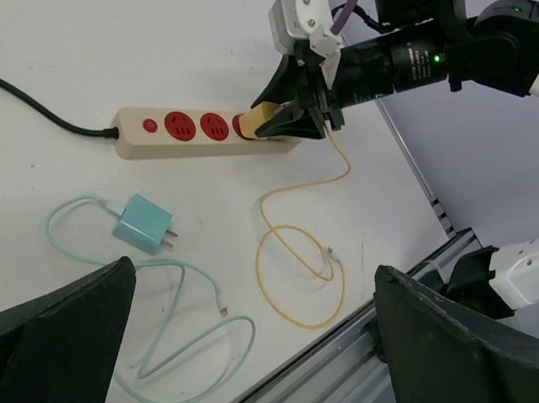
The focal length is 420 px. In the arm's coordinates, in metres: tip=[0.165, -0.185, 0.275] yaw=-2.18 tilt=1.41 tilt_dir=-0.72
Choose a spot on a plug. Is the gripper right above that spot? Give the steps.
Plug: at (142, 225)
Where the gripper would land: (77, 367)
Error right in the picture ≈ 0.023 m
Error up in the picture ≈ 0.127 m
Picture right, in the arm's axes = (cos(yaw), sin(yaw)) = (cos(-2.18), sin(-2.18)) = (-0.572, -0.820)
Picture up, in the arm's axes = (-sin(yaw), cos(yaw)) = (0.820, -0.572)
Move = error right × picture right + error up × picture up = 0.023 × (-0.572, -0.820) + 0.127 × (0.820, -0.572) = (0.091, -0.092) m
New position = tip + move = (0.165, -0.185) + (0.091, -0.092) = (0.256, -0.277) m
Distance to move = √(0.091² + (-0.092)²) = 0.129 m
Lined up (within 0.02 m)? 0.129 ≥ 0.02, so no
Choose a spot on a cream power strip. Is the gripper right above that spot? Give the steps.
Cream power strip: at (151, 132)
Where the gripper would land: (77, 367)
Error right in the picture ≈ 0.014 m
Error up in the picture ≈ 0.232 m
Picture right, in the arm's axes = (cos(yaw), sin(yaw)) = (cos(-2.18), sin(-2.18)) = (-0.572, -0.820)
Picture up, in the arm's axes = (-sin(yaw), cos(yaw)) = (0.820, -0.572)
Move = error right × picture right + error up × picture up = 0.014 × (-0.572, -0.820) + 0.232 × (0.820, -0.572) = (0.182, -0.144) m
New position = tip + move = (0.165, -0.185) + (0.182, -0.144) = (0.347, -0.329) m
Distance to move = √(0.182² + (-0.144)²) = 0.232 m
Lined up (within 0.02 m)? 0.232 ≥ 0.02, so no
